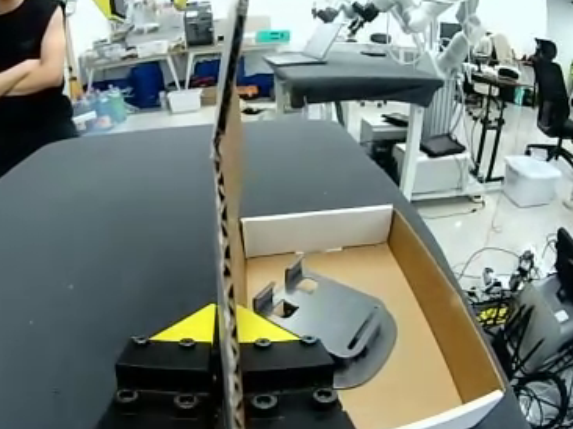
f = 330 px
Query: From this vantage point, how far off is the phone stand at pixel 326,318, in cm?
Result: About 21 cm from the camera.
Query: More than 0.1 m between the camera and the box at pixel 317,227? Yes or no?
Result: yes
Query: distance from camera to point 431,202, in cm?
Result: That's 187 cm.
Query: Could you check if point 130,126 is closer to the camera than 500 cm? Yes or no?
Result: yes
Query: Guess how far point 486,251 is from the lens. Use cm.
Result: The camera is 147 cm from point 486,251.
